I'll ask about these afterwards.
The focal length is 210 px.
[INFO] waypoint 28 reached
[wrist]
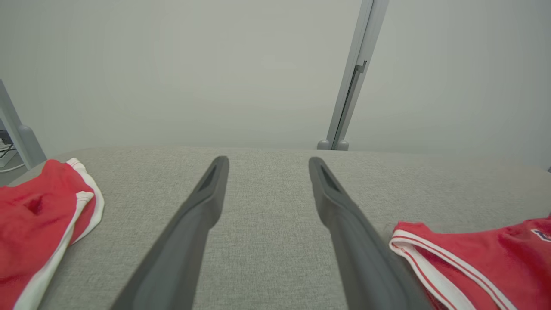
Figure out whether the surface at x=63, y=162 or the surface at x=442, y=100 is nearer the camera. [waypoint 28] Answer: the surface at x=63, y=162
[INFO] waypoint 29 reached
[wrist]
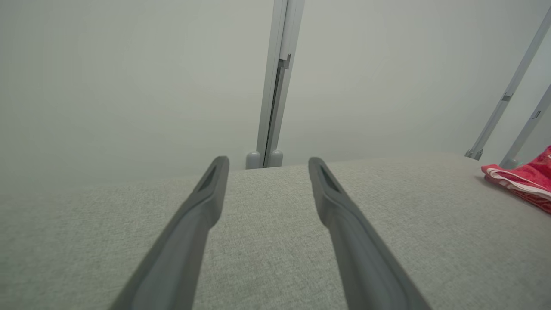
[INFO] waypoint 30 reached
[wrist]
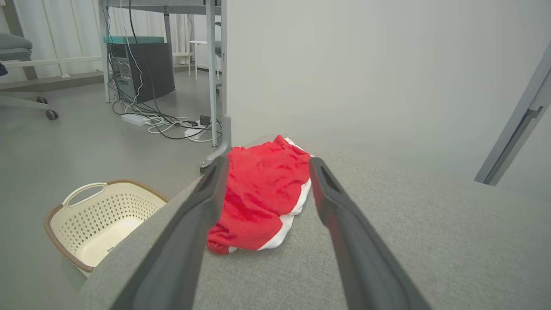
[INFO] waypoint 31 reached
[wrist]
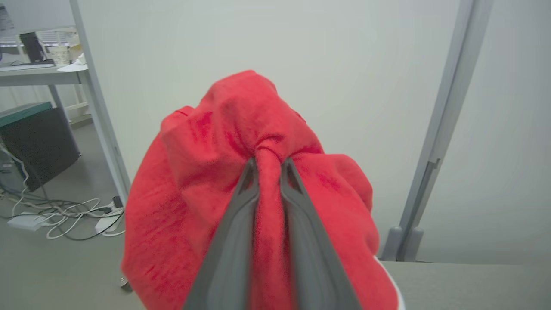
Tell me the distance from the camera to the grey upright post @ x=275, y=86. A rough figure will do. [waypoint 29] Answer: 53 cm
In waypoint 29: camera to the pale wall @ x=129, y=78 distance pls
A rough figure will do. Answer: 40 cm
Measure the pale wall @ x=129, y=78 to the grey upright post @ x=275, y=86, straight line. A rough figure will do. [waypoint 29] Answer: 31 cm
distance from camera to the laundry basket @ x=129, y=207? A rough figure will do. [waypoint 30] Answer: 68 cm
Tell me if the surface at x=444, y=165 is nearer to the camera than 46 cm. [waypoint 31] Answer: no
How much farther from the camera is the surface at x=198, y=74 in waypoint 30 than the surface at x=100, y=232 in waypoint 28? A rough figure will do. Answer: 256 cm
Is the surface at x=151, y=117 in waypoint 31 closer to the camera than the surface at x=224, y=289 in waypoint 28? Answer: no
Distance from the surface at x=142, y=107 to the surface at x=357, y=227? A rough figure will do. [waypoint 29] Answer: 48 cm
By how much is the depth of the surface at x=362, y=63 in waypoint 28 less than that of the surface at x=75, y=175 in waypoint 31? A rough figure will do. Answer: 86 cm
